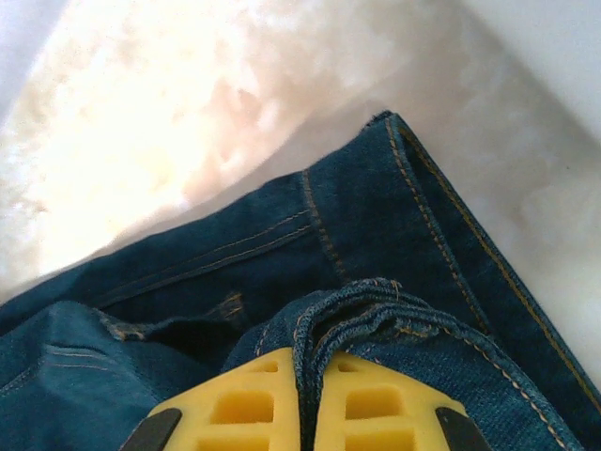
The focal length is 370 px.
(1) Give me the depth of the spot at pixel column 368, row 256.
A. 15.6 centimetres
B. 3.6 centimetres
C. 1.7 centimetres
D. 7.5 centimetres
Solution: A
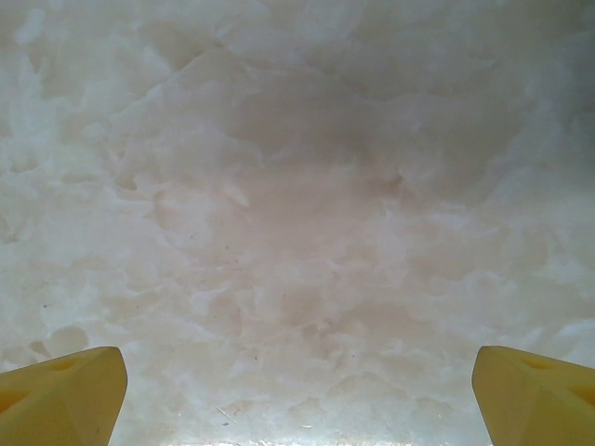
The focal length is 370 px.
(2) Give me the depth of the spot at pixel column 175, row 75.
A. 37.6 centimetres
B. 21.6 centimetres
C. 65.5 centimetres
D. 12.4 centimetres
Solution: B
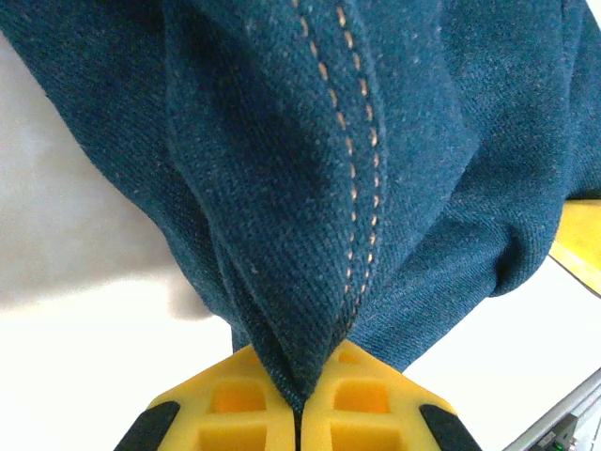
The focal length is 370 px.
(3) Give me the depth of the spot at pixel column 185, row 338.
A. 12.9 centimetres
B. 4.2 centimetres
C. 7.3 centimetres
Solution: A
